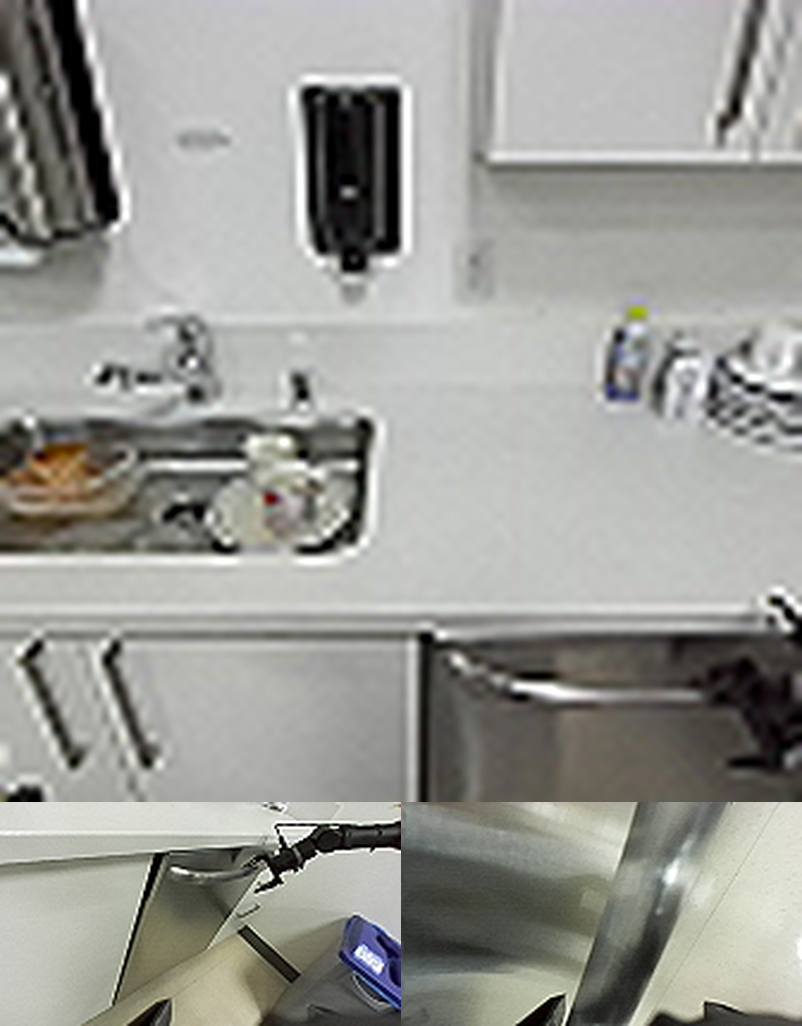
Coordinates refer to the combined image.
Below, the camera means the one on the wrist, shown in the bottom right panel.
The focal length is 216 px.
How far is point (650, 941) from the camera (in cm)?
11.6
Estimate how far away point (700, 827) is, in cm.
10.6
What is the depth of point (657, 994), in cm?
79.1
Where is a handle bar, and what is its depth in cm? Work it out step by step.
Position in the image: (640, 922)
Endpoints: (610, 897), (672, 924)
Apparent size = sqrt((672 - 610)**2 + (924 - 897)**2) = 68 px
Physical size ~ 3.7 cm
Distance = focal length * physical size / apparent size = 216 * 3.7 / 68 = 11.8 cm
